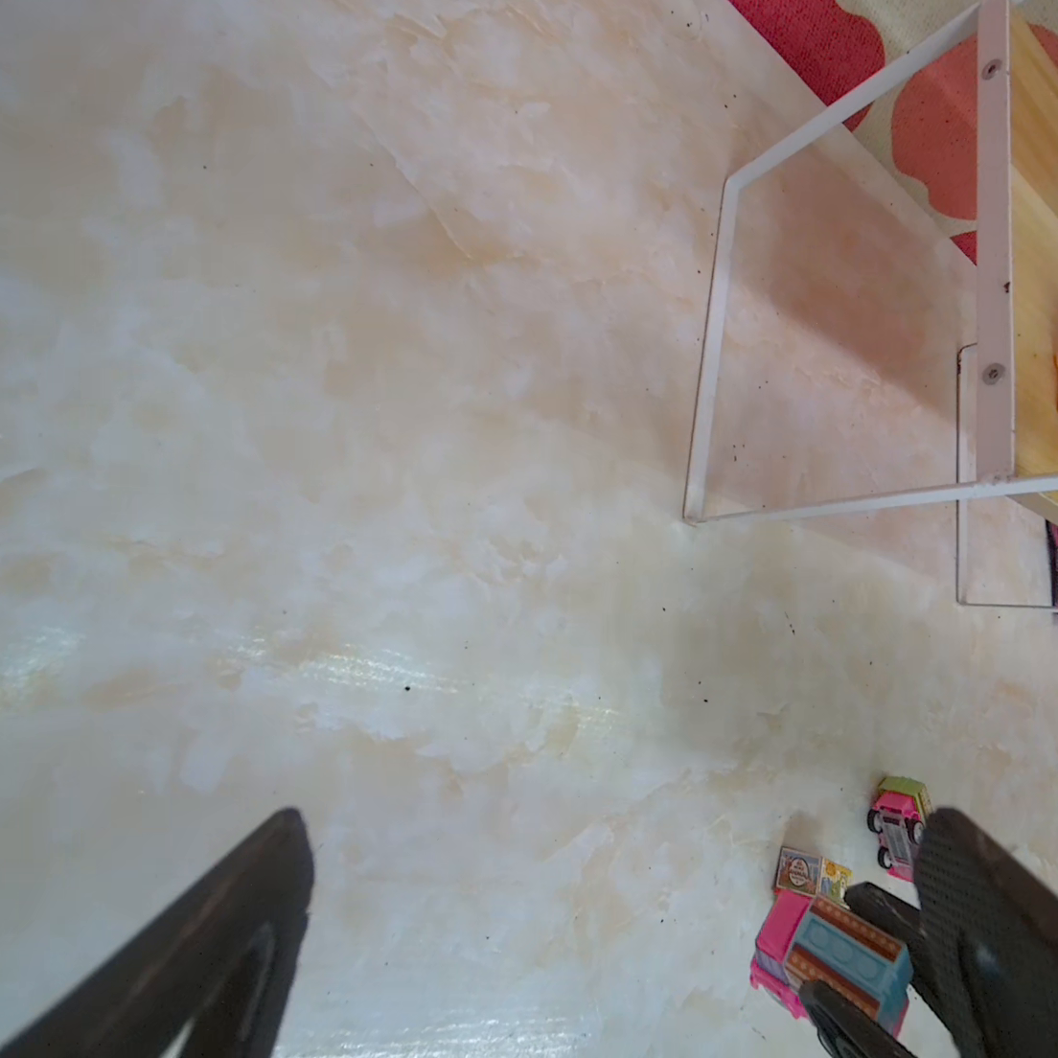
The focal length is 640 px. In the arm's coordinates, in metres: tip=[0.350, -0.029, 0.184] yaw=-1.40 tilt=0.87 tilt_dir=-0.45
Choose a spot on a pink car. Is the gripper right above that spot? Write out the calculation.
Pink car: at (897, 819)
Where the gripper would land: (336, 707)
Error right in the picture ≈ 0.324 m
Error up in the picture ≈ -0.085 m
Picture right, in the arm's axes = (cos(yaw), sin(yaw)) = (cos(-1.40), sin(-1.40)) = (0.170, -0.985)
Picture up, in the arm's axes = (-sin(yaw), cos(yaw)) = (0.985, 0.170)
Move = error right × picture right + error up × picture up = 0.324 × (0.170, -0.985) + (-0.085) × (0.985, 0.170) = (-0.029, -0.334) m
Target = tip + move = (0.350, -0.029) + (-0.029, -0.334) = (0.321, -0.363) m
Distance to move = √((-0.029)² + (-0.334)²) = 0.335 m
Lined up (within 0.02 m)? 0.335 ≥ 0.02, so no
